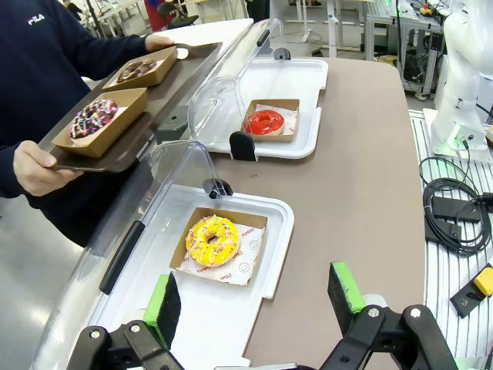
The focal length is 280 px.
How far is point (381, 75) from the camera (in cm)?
77.4
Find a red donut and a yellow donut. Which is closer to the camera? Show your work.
Red donut: at (267, 121), depth ~ 65.1 cm
Yellow donut: at (214, 253), depth ~ 45.0 cm
Depths: 45.0 < 65.1
Closer to the camera: yellow donut
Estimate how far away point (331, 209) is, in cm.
50.5
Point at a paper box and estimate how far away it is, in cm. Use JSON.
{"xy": [236, 271], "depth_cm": 45.1}
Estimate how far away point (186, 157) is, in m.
0.40
